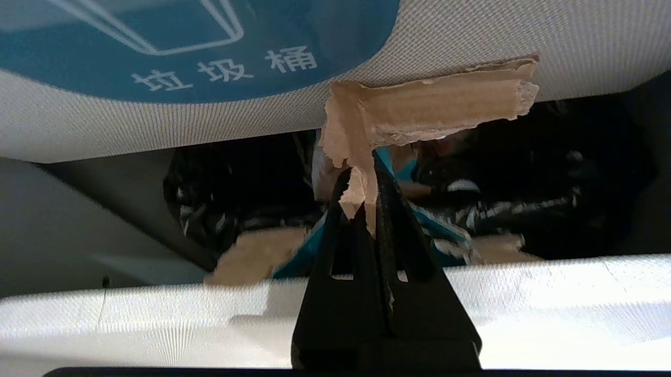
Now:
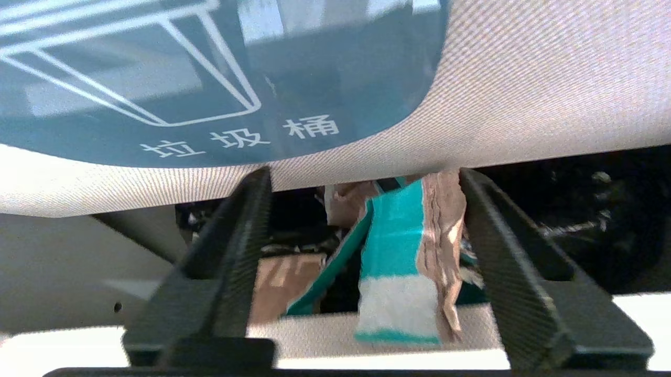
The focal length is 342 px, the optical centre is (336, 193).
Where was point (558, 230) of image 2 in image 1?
[533, 206]
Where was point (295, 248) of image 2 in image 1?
[281, 221]
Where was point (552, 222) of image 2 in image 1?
[527, 198]
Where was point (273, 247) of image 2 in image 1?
[260, 220]
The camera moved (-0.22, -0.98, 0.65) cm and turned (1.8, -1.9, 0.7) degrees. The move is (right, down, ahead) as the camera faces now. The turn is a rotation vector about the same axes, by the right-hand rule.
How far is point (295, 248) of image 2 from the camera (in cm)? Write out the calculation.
Same point in image 1: (281, 221)
Lens distortion: small
With the camera's turn undone = (281, 221) rotated by (-1.8, 1.9, -0.7) degrees = (293, 232)
Disparity in y = 232 - 248 = -16 px
Pixels from centre = 232 - 193 = 39 px
Depth = (focal length × move down - pixels from centre × move ahead) / disparity = (342 × (-0.98) - 39 × 0.65) / (-16) = (-335.16 - 25.35) / (-16) = -360.51 / (-16) = 22.5 cm
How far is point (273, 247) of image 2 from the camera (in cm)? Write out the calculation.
Same point in image 1: (260, 220)
Lens distortion: small
With the camera's turn undone = (260, 220) rotated by (-1.8, 1.9, -0.7) degrees = (272, 231)
Disparity in y = 231 - 247 = -16 px
Pixels from centre = 231 - 193 = 38 px
Depth = (focal length × move down - pixels from centre × move ahead) / disparity = (342 × (-0.98) - 38 × 0.65) / (-16) = (-335.16 - 24.7) / (-16) = -359.86 / (-16) = 22.5 cm
